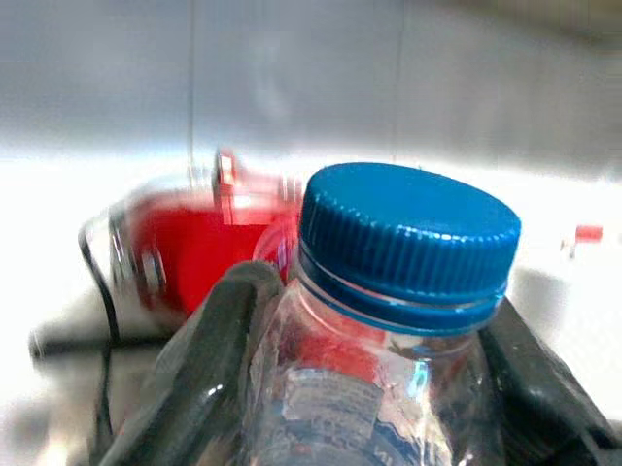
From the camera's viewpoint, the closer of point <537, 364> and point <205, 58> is point <537, 364>.
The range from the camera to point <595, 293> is 435 millimetres.
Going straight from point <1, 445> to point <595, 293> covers 642 millimetres.
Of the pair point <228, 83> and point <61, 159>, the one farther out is point <228, 83>.
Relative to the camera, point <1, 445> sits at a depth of 392 millimetres.
